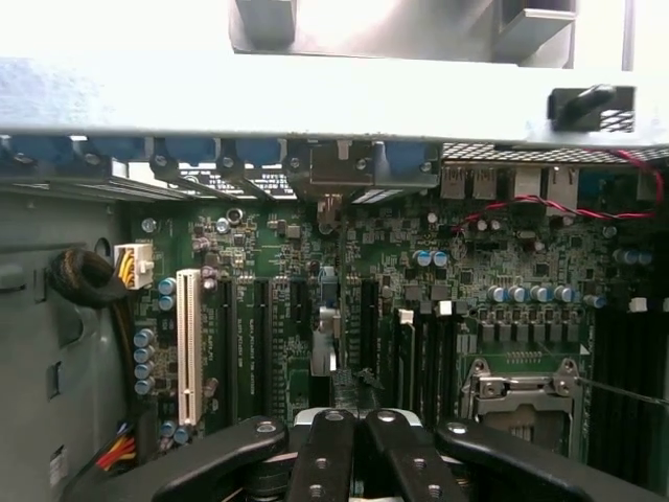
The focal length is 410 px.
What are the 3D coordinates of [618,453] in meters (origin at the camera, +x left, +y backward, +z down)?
(-0.177, -0.253, 0.123)

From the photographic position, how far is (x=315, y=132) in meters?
0.086

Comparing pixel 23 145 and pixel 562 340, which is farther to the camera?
pixel 562 340

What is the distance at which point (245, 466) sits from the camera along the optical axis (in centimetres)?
9.2

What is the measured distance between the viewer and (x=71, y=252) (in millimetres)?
178

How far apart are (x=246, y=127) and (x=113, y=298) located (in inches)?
5.45

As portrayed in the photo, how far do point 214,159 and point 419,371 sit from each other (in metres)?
0.174

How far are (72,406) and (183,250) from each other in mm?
93

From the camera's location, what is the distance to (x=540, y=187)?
0.216m

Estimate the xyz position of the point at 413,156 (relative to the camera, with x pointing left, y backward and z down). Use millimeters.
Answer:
(-23, -117, -28)

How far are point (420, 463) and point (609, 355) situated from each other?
0.224 meters

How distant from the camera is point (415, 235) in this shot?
0.240 meters

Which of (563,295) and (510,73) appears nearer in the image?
(510,73)

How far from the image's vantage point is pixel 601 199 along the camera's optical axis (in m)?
0.242

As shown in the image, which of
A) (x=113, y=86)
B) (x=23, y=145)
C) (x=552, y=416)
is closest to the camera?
(x=113, y=86)

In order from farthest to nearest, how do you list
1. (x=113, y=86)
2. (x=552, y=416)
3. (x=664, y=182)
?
1. (x=552, y=416)
2. (x=664, y=182)
3. (x=113, y=86)

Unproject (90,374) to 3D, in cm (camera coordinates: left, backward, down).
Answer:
(12.2, -20.5, 6.0)

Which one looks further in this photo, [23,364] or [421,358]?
[421,358]

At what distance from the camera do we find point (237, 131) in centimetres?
8.6

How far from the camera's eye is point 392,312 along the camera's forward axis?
0.795 feet

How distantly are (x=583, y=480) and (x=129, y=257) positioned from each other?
0.206 metres

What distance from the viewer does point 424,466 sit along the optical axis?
3.28 inches

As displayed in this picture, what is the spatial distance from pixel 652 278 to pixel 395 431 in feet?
0.762
